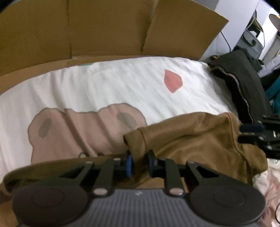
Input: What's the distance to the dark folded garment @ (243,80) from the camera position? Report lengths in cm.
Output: 25.0 cm.
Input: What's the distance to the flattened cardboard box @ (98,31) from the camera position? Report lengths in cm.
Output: 24.7 cm.
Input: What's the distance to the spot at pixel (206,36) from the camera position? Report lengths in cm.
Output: 29.5 cm.
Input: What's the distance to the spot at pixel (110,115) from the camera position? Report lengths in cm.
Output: 19.7 cm.
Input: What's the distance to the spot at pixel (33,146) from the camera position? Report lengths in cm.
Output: 14.0 cm.
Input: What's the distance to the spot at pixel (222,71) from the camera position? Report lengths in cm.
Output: 28.9 cm.
